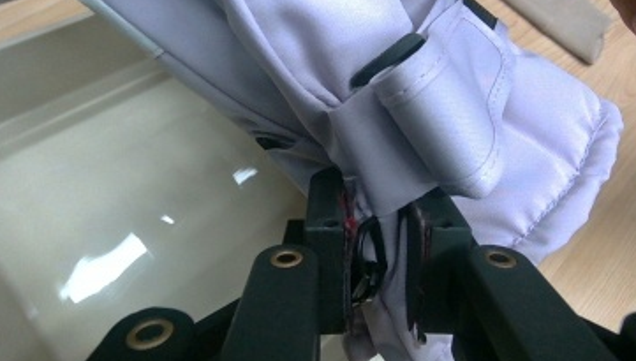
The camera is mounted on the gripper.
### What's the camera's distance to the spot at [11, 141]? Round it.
24 cm

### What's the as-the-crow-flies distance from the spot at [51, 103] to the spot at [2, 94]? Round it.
3 cm

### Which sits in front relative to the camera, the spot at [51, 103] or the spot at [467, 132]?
the spot at [467, 132]

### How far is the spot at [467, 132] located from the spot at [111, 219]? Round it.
22 cm

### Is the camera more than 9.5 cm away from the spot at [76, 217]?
yes

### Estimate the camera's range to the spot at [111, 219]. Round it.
23 cm

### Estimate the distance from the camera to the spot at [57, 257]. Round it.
22 cm

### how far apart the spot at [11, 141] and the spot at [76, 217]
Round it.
7 cm

